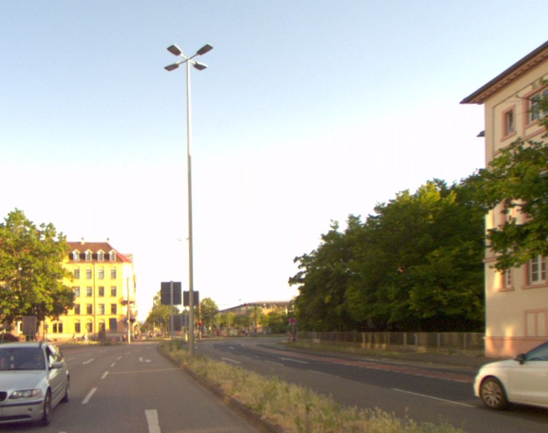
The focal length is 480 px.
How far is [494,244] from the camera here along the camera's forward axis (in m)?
21.7

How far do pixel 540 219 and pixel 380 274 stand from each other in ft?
47.9

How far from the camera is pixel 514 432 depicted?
27.5ft

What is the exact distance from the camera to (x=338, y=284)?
1617 inches

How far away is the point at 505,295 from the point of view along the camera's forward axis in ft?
85.6

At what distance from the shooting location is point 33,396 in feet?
21.1

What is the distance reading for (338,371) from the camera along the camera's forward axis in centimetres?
1912

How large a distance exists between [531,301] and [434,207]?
1237 cm

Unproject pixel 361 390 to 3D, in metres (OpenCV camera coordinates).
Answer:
(2.22, 4.55, 13.08)

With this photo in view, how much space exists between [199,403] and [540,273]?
18891 mm

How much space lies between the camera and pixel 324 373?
1823 cm

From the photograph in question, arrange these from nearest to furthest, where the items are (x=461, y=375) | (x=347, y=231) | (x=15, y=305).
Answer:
(x=461, y=375), (x=347, y=231), (x=15, y=305)

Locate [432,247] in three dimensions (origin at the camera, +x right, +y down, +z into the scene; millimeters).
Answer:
(9154, 2298, 34651)

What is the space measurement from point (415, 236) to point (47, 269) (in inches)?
1539

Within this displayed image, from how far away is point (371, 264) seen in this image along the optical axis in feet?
115

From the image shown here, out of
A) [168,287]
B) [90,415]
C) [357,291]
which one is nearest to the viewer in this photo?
[90,415]

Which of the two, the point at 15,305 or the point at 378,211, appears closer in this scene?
the point at 378,211

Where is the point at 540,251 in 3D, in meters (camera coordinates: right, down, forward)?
(8.88, 1.59, 20.77)

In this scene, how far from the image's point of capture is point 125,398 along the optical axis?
10.6 meters

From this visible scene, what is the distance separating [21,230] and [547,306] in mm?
48256

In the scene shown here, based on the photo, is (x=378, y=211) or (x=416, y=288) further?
(x=378, y=211)

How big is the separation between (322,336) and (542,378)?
47.4 metres

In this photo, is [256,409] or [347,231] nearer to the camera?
[256,409]
